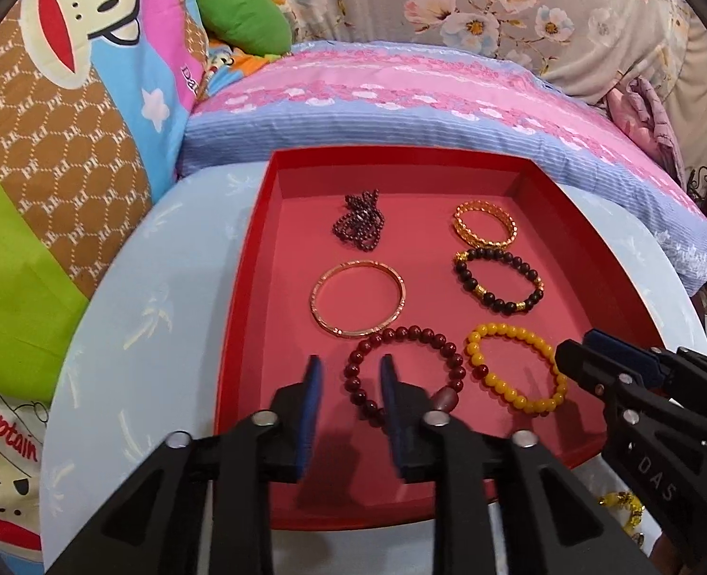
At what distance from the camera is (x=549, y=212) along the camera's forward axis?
21.1 centimetres

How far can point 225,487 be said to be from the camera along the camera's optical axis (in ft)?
0.16

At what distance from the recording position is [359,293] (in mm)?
185

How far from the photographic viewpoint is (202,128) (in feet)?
1.02

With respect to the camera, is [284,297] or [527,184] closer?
[284,297]

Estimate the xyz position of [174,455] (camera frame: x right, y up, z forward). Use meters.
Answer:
(-0.047, -0.044, 0.057)

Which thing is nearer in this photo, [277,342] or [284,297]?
[277,342]

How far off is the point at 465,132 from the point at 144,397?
409mm

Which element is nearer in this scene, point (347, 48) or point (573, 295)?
point (573, 295)

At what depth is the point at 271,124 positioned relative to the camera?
1.019 ft

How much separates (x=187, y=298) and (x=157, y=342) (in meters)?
0.04

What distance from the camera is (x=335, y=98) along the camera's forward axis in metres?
0.33

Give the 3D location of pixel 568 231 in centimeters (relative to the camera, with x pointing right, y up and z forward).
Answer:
(17.7, 4.6, 19.0)

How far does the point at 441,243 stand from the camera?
8.46 inches

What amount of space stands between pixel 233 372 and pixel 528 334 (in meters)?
0.17

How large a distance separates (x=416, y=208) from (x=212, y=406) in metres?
0.21

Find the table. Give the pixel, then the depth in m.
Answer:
(150, 311), 0.173 m

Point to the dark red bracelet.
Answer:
[405, 373]

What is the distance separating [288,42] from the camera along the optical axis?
61.7 cm
